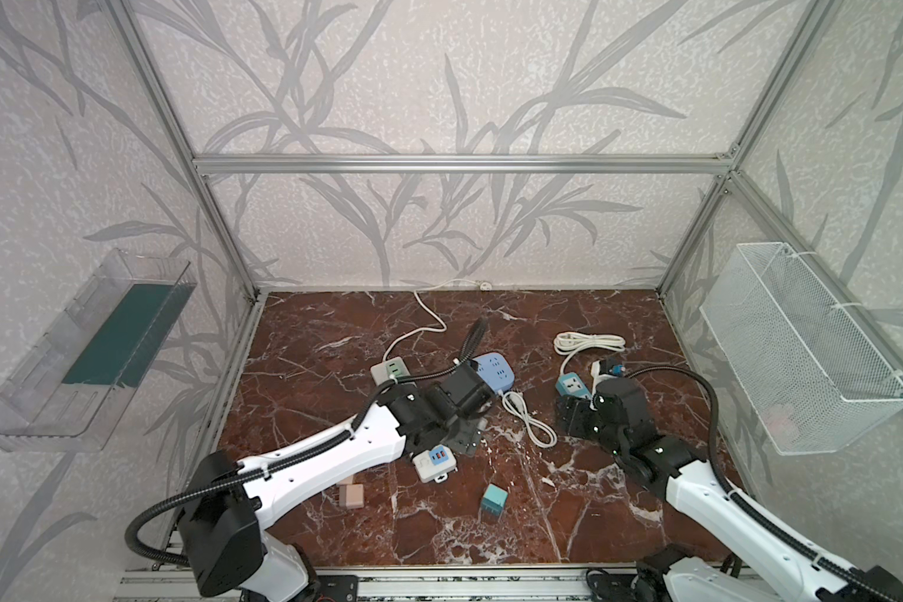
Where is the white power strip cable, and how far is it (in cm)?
(422, 331), 115.0 cm
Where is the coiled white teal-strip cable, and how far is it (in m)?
(567, 343), 1.099 m
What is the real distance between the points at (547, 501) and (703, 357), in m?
0.60
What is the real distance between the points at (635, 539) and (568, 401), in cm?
31.4
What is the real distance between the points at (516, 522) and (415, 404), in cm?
43.9
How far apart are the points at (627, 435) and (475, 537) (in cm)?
37.6
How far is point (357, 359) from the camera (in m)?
1.10
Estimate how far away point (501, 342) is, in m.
1.13
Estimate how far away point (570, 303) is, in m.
1.22
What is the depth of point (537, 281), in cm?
129.1
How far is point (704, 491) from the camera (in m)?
0.53
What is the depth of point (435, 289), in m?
1.26
